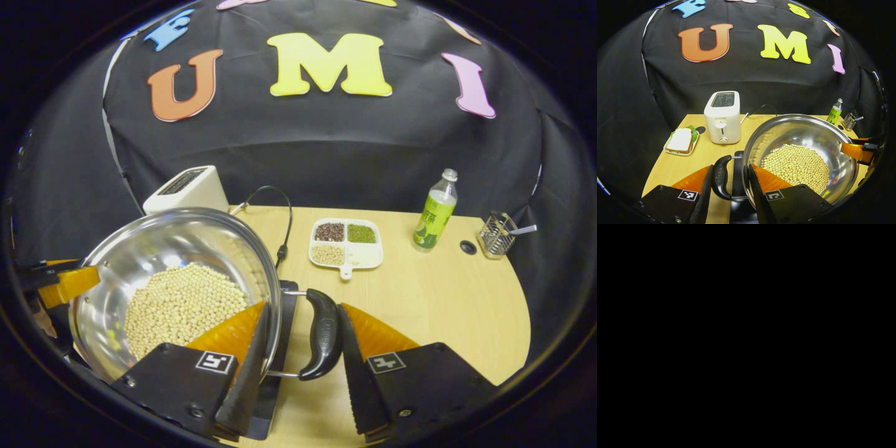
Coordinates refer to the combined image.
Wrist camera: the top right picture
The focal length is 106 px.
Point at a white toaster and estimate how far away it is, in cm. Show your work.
Pixel: (723, 118)
Opposite edges: (705, 118), (740, 116)
Apparent size = √((740 − 705)² + (118 − 116)²) = 35 px
Actual size ≈ 11.6 cm
Distance from the camera = focal length × actual size ÷ apparent size = 106 × 11.6 ÷ 35 = 35.1 cm
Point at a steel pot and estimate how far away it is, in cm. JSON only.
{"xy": [805, 131], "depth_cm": 22.6}
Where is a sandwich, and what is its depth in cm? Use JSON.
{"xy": [681, 141], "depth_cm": 39.1}
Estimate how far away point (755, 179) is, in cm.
10.0
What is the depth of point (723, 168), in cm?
13.0
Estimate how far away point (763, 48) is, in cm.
42.5
